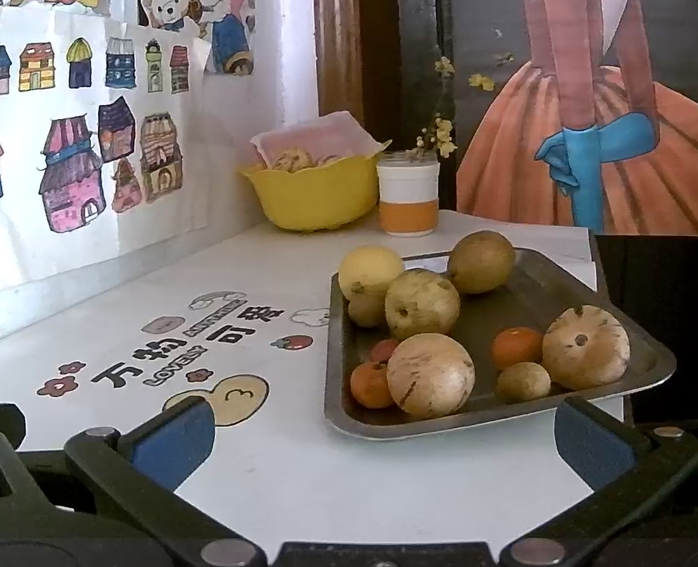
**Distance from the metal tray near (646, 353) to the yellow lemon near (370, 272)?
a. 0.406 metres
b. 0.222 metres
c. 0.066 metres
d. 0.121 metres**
b

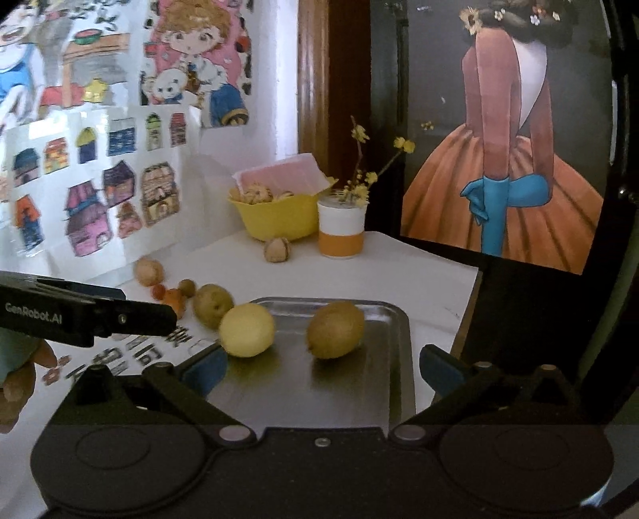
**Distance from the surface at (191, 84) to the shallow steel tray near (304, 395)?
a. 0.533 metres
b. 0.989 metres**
a

